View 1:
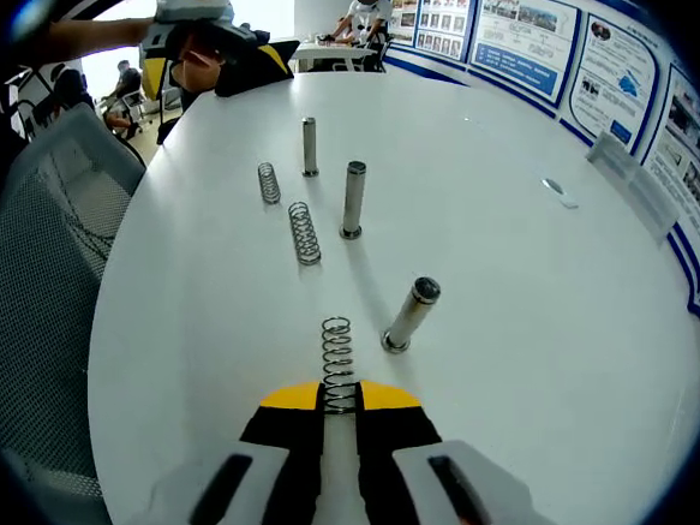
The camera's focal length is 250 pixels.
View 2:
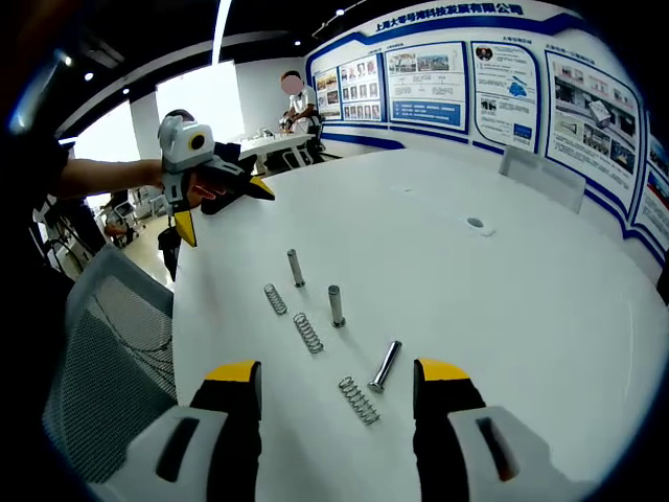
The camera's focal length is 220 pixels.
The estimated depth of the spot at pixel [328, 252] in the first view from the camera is 0.177 metres.
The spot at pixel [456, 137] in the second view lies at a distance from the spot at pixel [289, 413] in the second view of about 2.515 metres.
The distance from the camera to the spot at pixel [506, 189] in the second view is 0.581 metres.
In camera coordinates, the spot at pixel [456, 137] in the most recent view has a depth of 1.812 metres.
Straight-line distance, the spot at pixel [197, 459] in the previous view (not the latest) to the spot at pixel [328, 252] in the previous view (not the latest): 0.158 metres.
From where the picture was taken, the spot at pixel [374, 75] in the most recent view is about 2.231 metres away.
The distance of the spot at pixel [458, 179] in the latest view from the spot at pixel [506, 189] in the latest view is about 0.190 metres.
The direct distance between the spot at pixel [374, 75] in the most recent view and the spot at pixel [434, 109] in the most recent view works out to 1.105 metres.
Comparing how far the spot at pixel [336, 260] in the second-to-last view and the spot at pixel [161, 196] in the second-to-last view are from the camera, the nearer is the spot at pixel [336, 260] in the second-to-last view.
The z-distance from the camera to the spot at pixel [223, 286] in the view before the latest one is 0.153 metres.
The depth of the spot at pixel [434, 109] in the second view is 1.845 metres.
